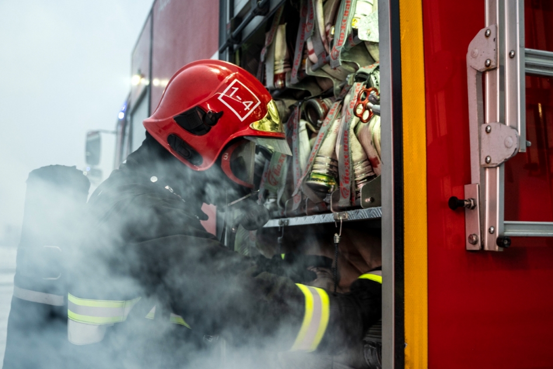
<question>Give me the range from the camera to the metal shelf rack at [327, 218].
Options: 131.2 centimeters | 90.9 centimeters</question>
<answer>131.2 centimeters</answer>
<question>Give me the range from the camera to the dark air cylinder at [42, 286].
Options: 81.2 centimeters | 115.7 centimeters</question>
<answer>115.7 centimeters</answer>
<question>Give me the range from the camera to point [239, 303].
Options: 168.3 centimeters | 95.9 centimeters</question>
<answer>95.9 centimeters</answer>
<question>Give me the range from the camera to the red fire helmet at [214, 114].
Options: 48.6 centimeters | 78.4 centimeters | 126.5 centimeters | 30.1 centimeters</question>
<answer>126.5 centimeters</answer>
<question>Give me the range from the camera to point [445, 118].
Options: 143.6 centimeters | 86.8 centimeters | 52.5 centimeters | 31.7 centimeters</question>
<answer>86.8 centimeters</answer>
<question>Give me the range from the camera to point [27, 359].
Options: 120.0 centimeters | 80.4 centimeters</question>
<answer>120.0 centimeters</answer>
